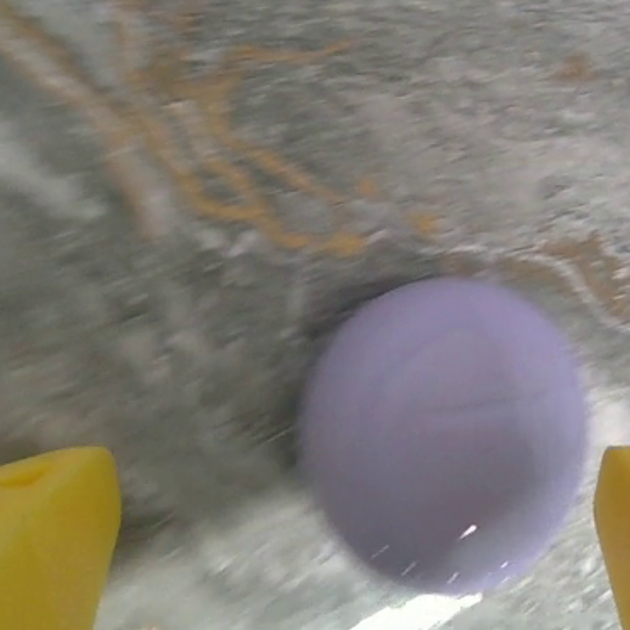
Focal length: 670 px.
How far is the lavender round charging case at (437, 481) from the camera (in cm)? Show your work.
Physical size ≈ 4.9 cm
Opposite edges: (427, 591), (458, 278)
Size in pixels = √((458 - 427)² + (591 - 278)²) = 315 px
Distance = focal length · physical size / size in pixels = 670 · 4.9 / 315 = 10.4 cm
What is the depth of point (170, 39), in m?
0.105
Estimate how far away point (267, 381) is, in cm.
11.0
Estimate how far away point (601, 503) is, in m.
0.090
